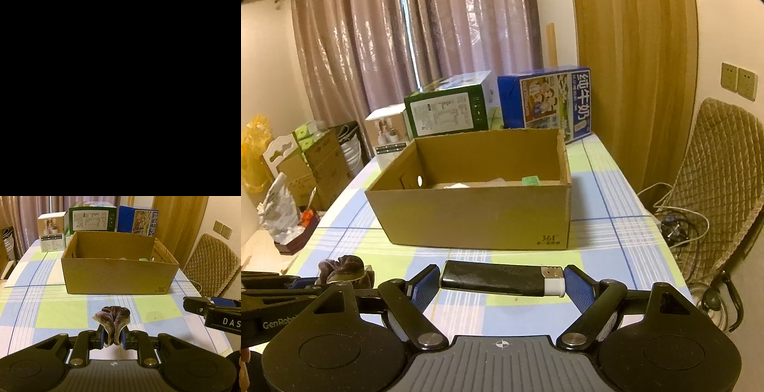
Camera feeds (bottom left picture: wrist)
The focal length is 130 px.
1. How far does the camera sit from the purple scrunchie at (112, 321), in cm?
About 14.0 centimetres from the camera.
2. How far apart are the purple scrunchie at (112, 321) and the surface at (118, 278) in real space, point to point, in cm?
Roughly 22.5 centimetres in a straight line.
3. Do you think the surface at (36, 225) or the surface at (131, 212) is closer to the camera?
The surface at (131, 212) is nearer the lens.
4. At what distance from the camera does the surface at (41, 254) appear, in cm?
Maybe 51.3 centimetres.
